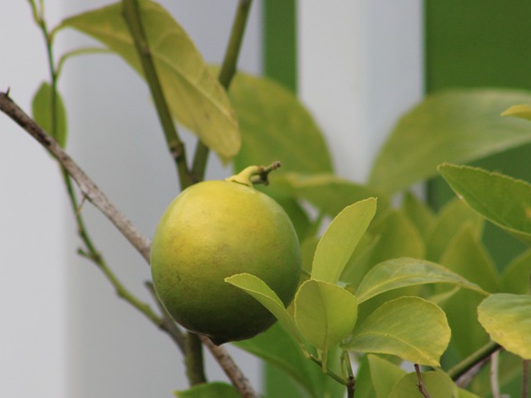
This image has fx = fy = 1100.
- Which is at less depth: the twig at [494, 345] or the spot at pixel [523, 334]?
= spot at pixel [523, 334]
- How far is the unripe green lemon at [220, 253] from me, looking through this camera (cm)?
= 43.6
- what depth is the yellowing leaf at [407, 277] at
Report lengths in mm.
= 456
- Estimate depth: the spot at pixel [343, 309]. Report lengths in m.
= 0.427
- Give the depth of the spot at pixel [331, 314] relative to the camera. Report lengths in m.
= 0.427
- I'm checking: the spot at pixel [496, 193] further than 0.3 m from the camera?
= Yes
